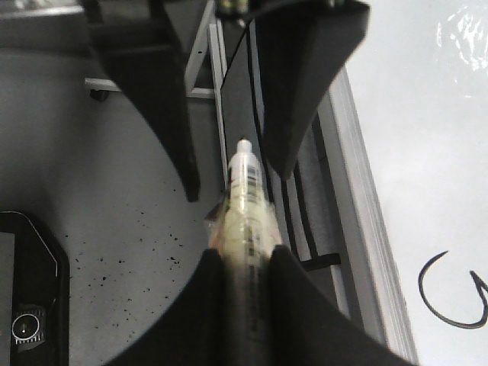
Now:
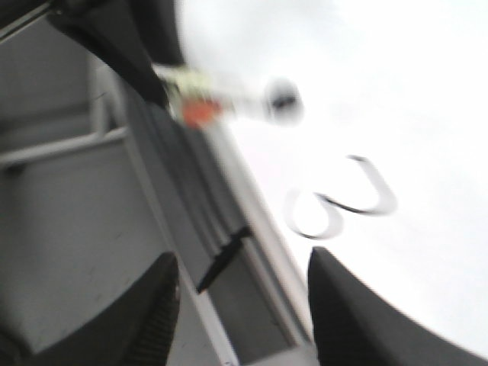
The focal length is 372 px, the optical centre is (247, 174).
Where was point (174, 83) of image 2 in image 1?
moved
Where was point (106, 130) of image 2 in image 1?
[193, 85]
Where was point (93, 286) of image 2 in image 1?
[135, 229]
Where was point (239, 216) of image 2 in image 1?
[333, 240]
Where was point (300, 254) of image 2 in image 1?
[420, 330]
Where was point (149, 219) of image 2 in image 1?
[205, 185]
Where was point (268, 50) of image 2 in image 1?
[464, 85]
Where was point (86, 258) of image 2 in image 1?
[137, 201]
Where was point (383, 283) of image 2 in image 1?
out of view
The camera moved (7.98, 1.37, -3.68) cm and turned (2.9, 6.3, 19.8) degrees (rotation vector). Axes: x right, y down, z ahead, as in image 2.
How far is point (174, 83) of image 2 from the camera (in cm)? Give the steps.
In image 1: it moved, so can't triangulate
Depth ~ 21.3 cm
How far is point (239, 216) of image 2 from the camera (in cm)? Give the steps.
In image 1: (333, 240)
Lens distortion: small
Corrected for the turn = (333, 240) rotated by (-2.9, -6.3, -19.8) degrees = (312, 232)
Parallax in x = 312 - 239 = 73 px
Pixels from centre = 312 - 247 = 65 px
Depth = (focal length * move right - pixels from centre * move ahead) / parallax = (372 * 7.98 - 65 * (-3.68)) / 73 = (2968.56 - (-239.2)) / 73 = 3207.76 / 73 = 43.9 cm
